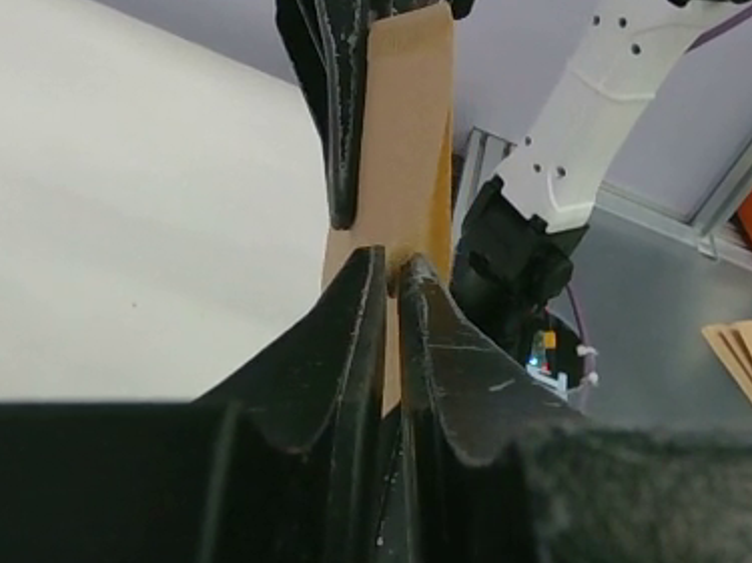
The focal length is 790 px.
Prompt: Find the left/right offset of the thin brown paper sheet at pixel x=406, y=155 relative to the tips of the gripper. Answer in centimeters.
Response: 0.4 cm right

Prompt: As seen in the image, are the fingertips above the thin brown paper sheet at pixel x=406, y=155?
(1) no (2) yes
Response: 1

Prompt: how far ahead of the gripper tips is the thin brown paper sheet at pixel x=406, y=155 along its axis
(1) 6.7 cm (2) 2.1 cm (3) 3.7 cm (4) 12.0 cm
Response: 3

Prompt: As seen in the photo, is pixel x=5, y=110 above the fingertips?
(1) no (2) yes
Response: 2

